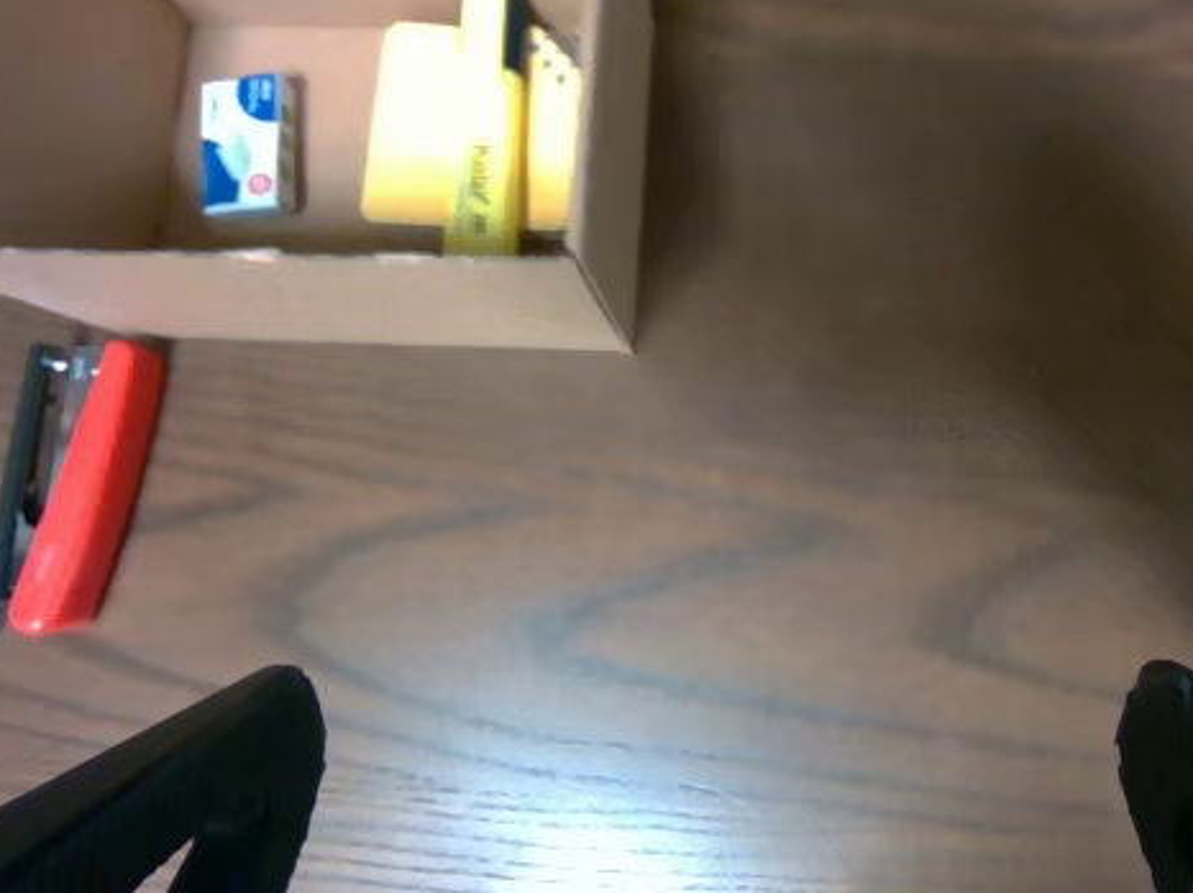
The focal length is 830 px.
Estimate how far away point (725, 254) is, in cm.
30.7
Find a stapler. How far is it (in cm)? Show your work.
Position in the image: (90, 392)
Opposite edges: (39, 632), (100, 347)
Apparent size = sqrt((100 - 39)^2 + (632 - 347)^2) = 291 px
True size: about 9.9 cm
Depth = focal length * true size / apparent size = 830 * 9.9 / 291 = 28.2 cm
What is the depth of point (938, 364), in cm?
29.7
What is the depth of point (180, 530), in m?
0.299
